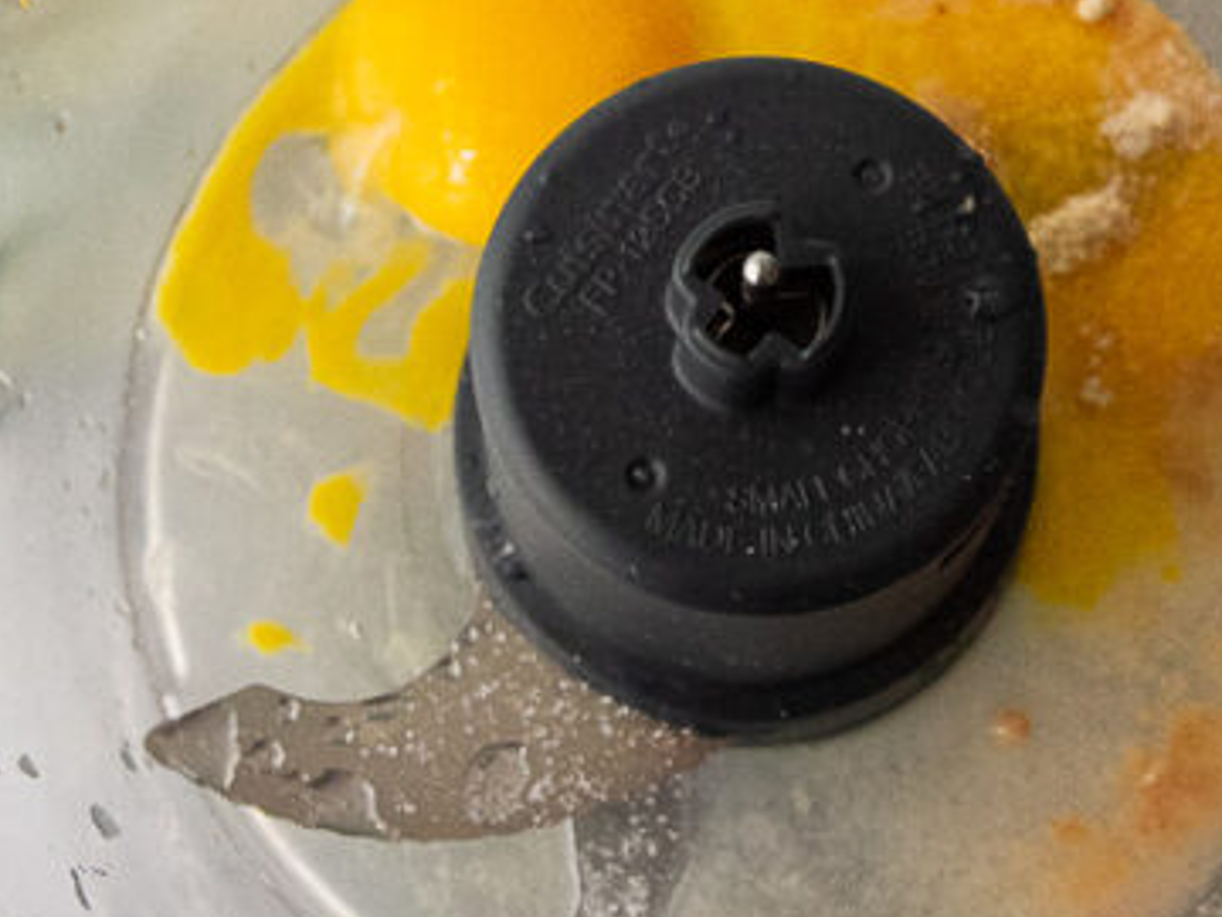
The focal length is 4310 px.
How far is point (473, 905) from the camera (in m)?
0.525
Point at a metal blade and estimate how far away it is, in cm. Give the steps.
Position in the image: (432, 745)
Opposite edges: (154, 759), (704, 738)
Size in the image = √((704 - 154)² + (759 - 738)²) = 550 px
Actual size ≈ 6.7 cm
Distance from the camera = focal length · actual size / size in the image = 4310 · 6.7 / 550 = 52.5 cm
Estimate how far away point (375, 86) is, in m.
0.554
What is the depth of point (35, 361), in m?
0.555
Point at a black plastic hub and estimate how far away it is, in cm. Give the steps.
Position in the image: (751, 399)
Opposite edges: (717, 731), (785, 59)
Size in the image = √((785 - 717)² + (731 - 59)²) = 675 px
Actual size ≈ 7.5 cm
Distance from the camera = focal length · actual size / size in the image = 4310 · 7.5 / 675 = 47.9 cm
